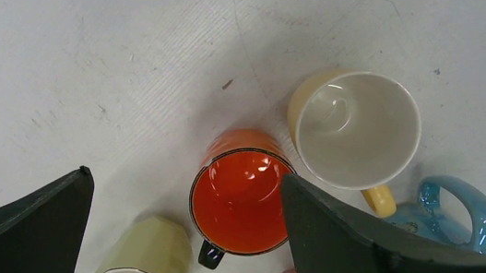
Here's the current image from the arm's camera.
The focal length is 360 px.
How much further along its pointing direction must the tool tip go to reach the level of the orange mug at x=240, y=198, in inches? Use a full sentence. In the gripper's forward direction, the gap from the tips to the orange mug at x=240, y=198 measures 3.9 inches.
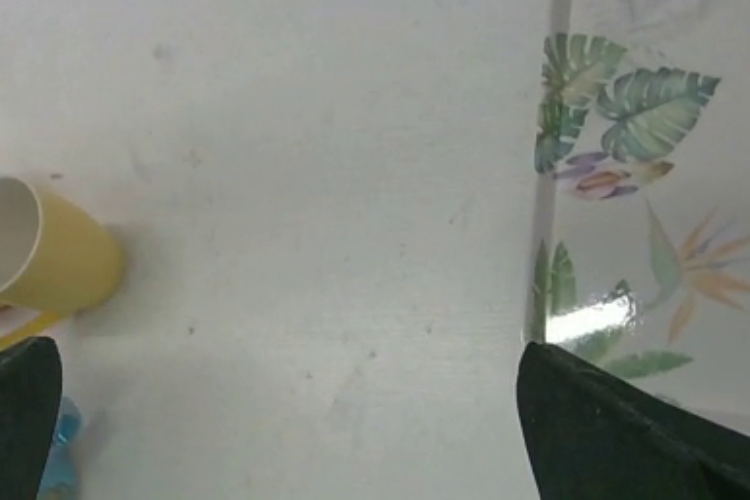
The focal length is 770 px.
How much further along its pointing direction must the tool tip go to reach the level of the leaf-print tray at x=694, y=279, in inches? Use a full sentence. In the gripper's forward direction, the gap from the tips to the leaf-print tray at x=694, y=279 measures 6.7 inches.
